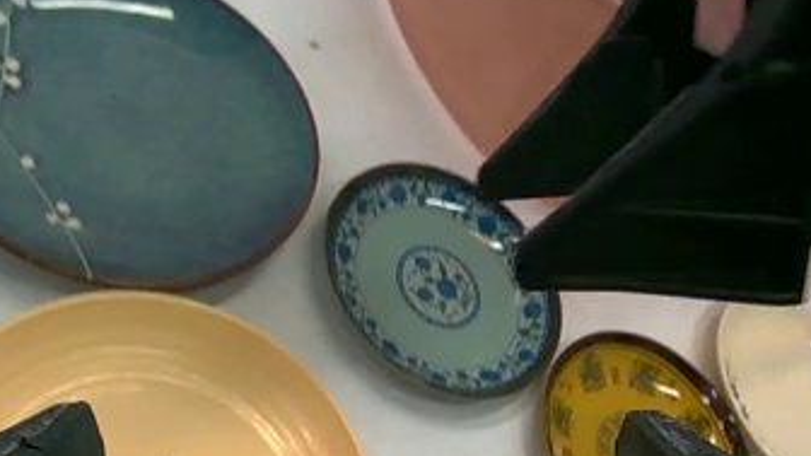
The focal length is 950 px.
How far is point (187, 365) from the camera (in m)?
0.436
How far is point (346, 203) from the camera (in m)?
0.524
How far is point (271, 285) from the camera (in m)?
0.490
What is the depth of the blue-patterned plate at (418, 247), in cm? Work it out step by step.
Real span ≈ 14.6 cm
Opposite edges: (382, 167), (496, 394)
Span in the image = √((496 − 382)² + (394 − 167)²) = 254 px
Depth = focal length × real span ÷ span in the image = 950 × 14.6 ÷ 254 = 54.6 cm
